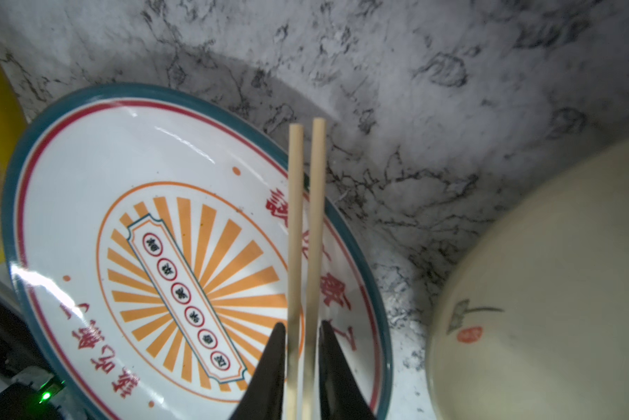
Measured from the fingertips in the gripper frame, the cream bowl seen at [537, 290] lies 0.085 m to the right, 0.024 m up and 0.001 m forward.
